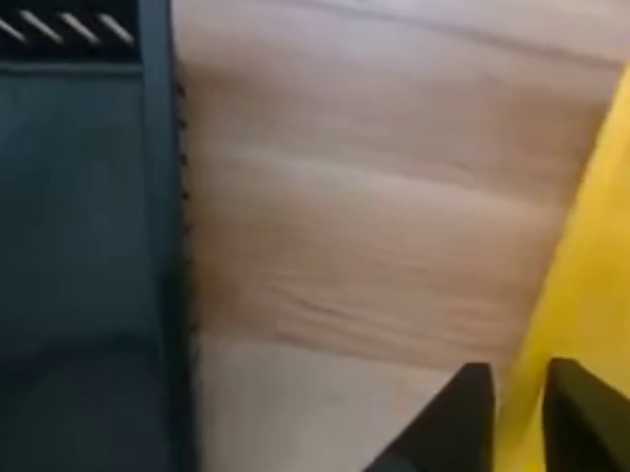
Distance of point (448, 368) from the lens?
about 15.7 cm
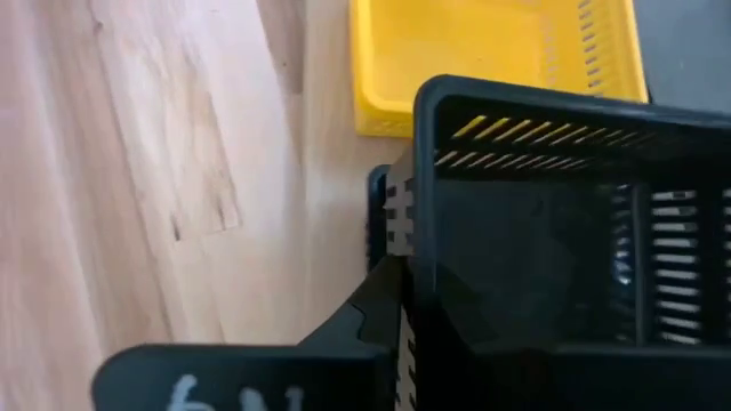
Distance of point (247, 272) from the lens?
about 22.6 cm
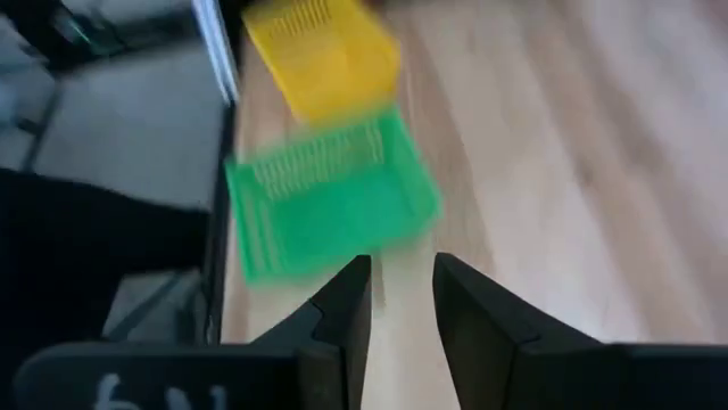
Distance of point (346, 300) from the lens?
about 7.4 cm
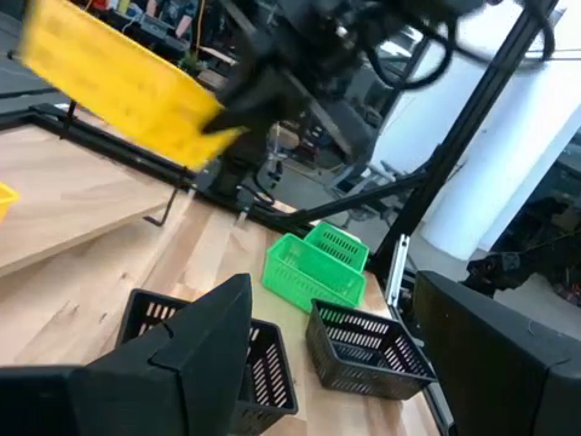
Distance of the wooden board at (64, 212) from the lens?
about 43.8 cm
